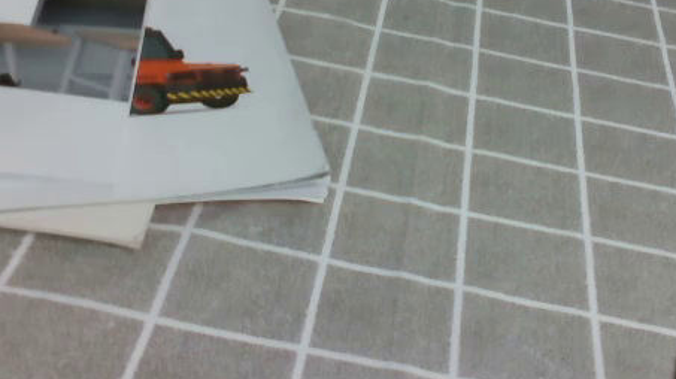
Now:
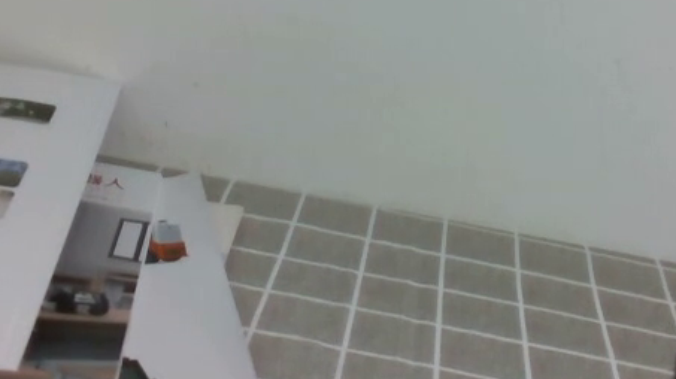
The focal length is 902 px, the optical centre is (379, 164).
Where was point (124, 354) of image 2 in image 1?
[146, 24]
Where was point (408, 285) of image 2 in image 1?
out of view
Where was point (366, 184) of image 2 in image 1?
out of view
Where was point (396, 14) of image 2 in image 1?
out of view
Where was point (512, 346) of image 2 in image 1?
[557, 30]
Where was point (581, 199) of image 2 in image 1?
out of view
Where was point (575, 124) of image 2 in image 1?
out of view
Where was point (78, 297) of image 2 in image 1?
out of view
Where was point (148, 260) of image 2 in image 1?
out of view
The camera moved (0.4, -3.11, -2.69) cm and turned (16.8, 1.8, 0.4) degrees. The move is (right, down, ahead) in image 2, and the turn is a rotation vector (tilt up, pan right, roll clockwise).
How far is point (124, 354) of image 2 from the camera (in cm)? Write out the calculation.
In image 1: (146, 24)
Lens distortion: small
Without the rotation = (146, 24) rotated by (-16.8, -1.8, -0.4) degrees = (116, 292)
Disparity in y = 292 - 354 = -62 px
Pixels from centre = 292 - 164 = 128 px
Depth = (focal length * move down - pixels from centre * move ahead) / disparity = (902 * (-3.11) - 128 * (-2.69)) / (-62) = (-2805.22 - (-344.32)) / (-62) = -2460.9 / (-62) = 39.7 cm
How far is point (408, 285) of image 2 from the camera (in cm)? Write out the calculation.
In image 1: out of view, so can't triangulate
Depth ~ 52.1 cm
